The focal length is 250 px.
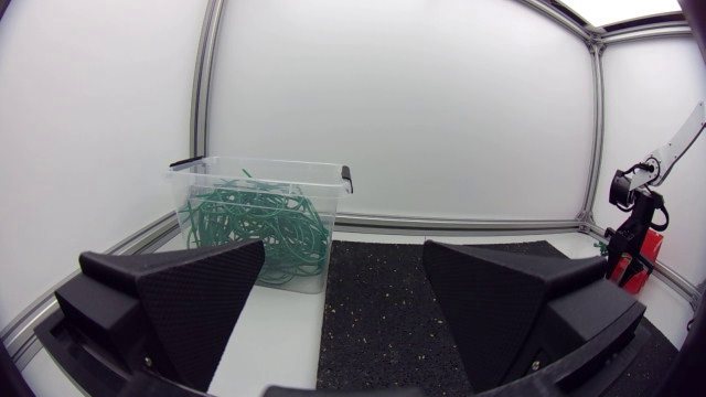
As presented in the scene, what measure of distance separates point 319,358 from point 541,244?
0.635 metres

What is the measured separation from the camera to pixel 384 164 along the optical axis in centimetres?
61.9

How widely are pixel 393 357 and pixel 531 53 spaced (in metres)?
0.862

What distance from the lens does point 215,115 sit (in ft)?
1.942

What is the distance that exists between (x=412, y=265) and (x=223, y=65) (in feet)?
2.157

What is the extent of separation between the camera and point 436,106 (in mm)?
588

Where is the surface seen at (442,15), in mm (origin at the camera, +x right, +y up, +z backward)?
(271, 443, -532)

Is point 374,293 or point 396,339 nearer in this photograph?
point 396,339

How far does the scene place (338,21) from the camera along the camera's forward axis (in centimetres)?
54.3

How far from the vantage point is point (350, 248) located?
48.6cm

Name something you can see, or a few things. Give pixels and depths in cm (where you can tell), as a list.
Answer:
- bin [221,175]
- mat [375,298]: 33.3 cm

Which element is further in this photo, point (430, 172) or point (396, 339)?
point (430, 172)

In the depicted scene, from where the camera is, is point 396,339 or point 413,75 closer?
point 396,339

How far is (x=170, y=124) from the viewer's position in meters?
0.468

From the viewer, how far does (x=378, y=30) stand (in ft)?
1.794

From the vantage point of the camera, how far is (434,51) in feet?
1.825

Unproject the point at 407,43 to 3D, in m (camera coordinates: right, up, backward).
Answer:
(0.165, 0.346, -0.554)

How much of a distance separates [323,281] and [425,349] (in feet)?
0.587
